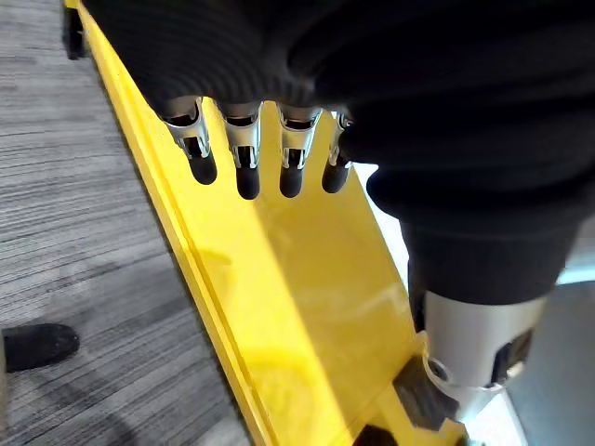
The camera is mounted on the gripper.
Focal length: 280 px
Need the farther of pixel [201, 135] and pixel [539, 289] from the camera.
Pixel [201, 135].
Need the farther of pixel [42, 305] and pixel [50, 19] from the camera.
Pixel [50, 19].
Need the farther of pixel [300, 366] and pixel [480, 335] from the camera.
Pixel [300, 366].
